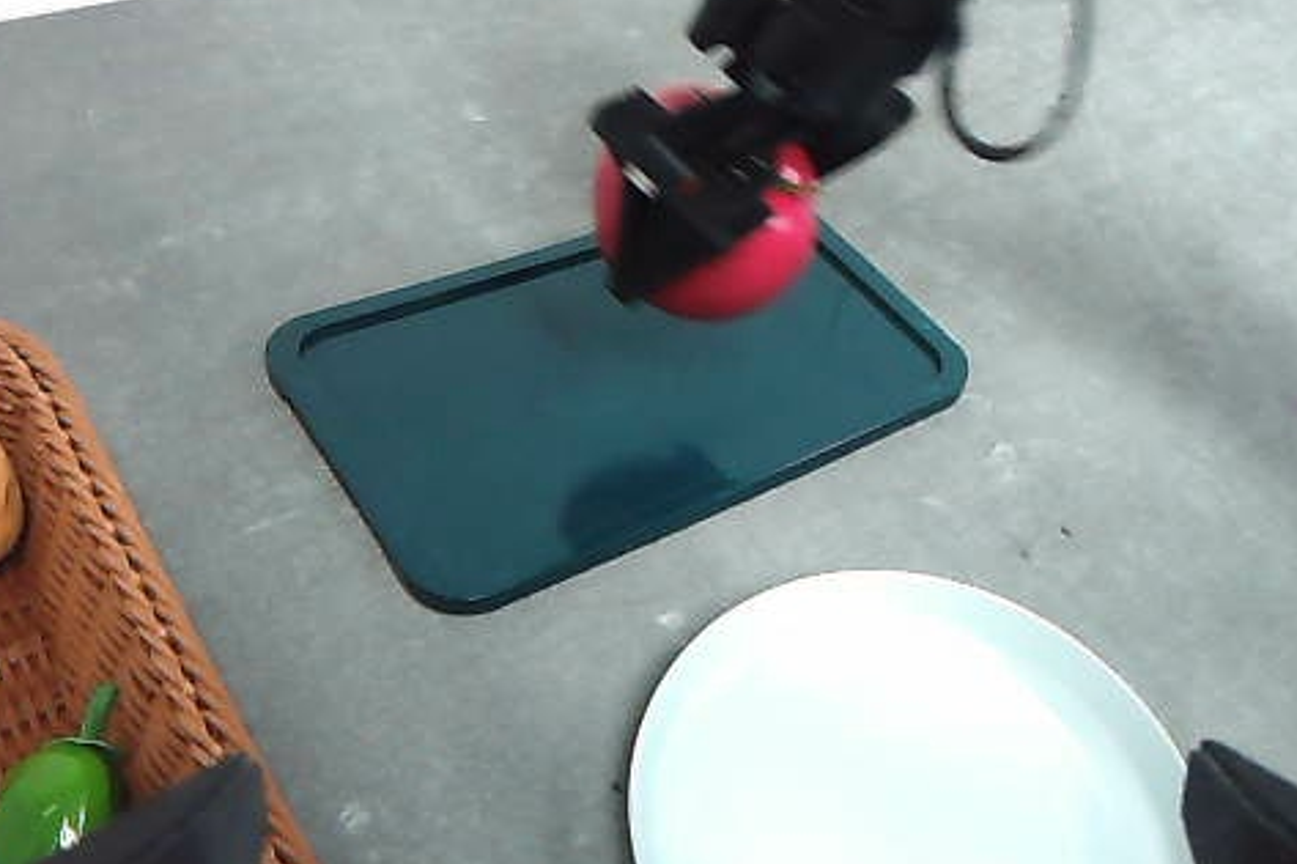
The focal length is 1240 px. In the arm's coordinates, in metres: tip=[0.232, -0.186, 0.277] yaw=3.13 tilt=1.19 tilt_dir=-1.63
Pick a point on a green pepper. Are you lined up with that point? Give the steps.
Green pepper: at (45, 799)
Where the gripper would land if lowered straight down: below the image
Offset right in the image ≈ -0.157 m
Offset up in the image ≈ 0.113 m
Image right, in the arm's axes = (cos(yaw), sin(yaw)) = (cos(3.13), sin(3.13)) = (-1.000, 0.012)
Image up, in the arm's axes = (-sin(yaw), cos(yaw)) = (-0.012, -1.000)
Move = offset right × image right + offset up × image up = -0.157 × (-1.000, 0.012) + 0.113 × (-0.012, -1.000) = (0.156, -0.115) m
New position = tip + move = (0.232, -0.186) + (0.156, -0.115) = (0.388, -0.301) m
Distance to move = √(0.156² + (-0.115)²) = 0.194 m
Lined up (within 0.02 m)? 0.194 ≥ 0.02, so no
